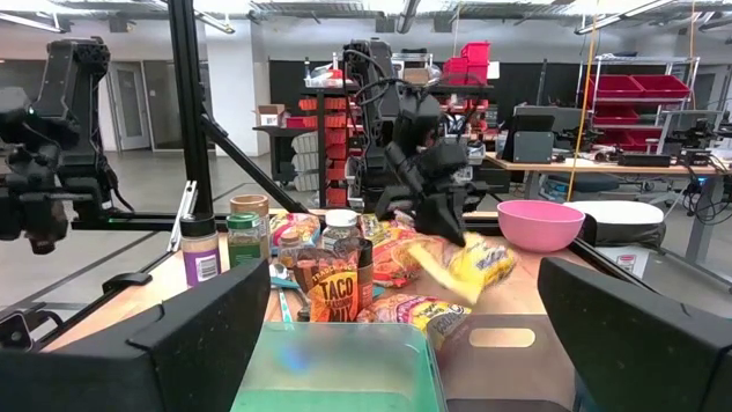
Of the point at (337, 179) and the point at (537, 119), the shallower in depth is the point at (537, 119).
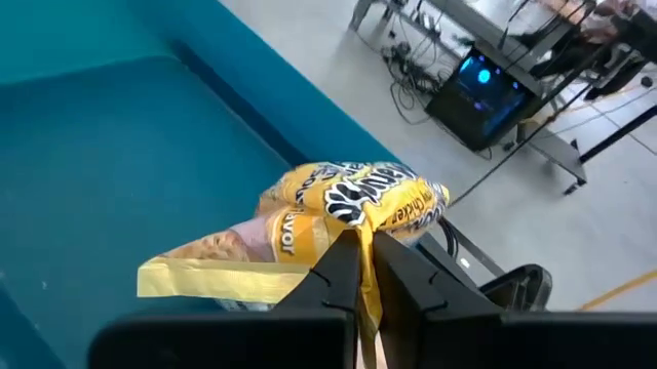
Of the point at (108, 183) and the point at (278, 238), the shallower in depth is the point at (278, 238).
